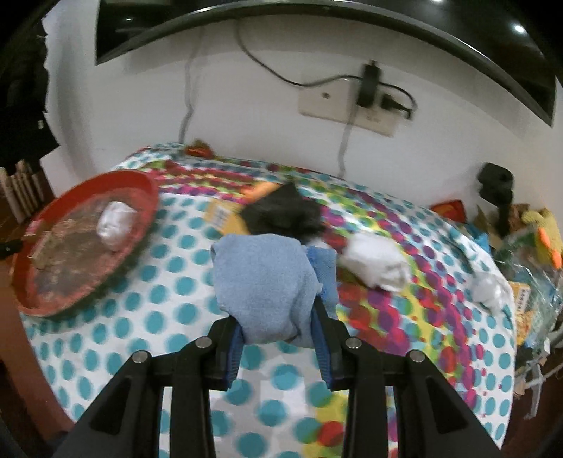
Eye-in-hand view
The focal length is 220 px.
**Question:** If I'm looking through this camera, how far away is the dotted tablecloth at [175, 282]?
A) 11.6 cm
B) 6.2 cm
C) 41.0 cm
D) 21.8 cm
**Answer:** D

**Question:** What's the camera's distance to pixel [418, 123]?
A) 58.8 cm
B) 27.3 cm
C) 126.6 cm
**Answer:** B

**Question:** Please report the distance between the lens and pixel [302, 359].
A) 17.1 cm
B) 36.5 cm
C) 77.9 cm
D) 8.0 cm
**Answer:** A

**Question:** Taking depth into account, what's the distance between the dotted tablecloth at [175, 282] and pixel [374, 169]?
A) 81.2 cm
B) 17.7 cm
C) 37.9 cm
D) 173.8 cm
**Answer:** C

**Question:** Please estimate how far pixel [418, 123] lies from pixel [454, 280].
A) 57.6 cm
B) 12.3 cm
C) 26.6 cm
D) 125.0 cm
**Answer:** C

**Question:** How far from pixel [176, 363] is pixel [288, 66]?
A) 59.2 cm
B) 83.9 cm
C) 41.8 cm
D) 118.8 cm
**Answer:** C

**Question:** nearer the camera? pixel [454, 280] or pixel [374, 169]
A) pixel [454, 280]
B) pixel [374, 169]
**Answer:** A

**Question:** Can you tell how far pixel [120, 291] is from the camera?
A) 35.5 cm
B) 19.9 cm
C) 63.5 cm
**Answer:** B

